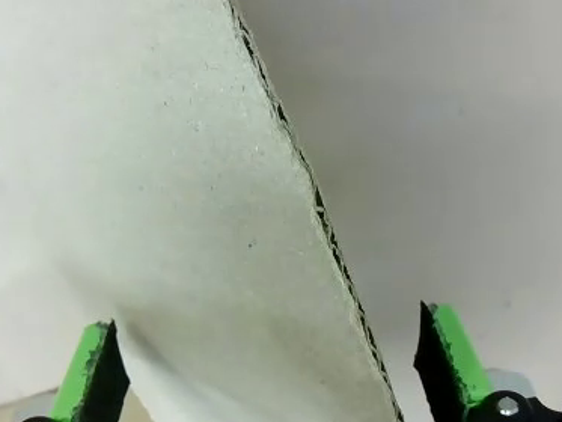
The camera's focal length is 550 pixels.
**How far from the camera would you say the spot at <308, 35> is in mm? Just the number.**
245

**Range to the spot at <26, 291> in mm? Just the number.**
275

**Checking: how far is the spot at <390, 165> from my camera right now in mm? Just the number.**
271

**Along the viewing direction, how far away is the spot at <494, 256> in mm? Just the number.**
295

**For this image, determine the depth of the spot at <333, 223>. Answer in mm. Just the number.**
281

**camera to the spot at <347, 80> distance pls
Answer in mm. Just the number.**
254

**In the actual world, the spot at <494, 256> is how far from the spot at <347, 80> in mm? Just the number.**
132

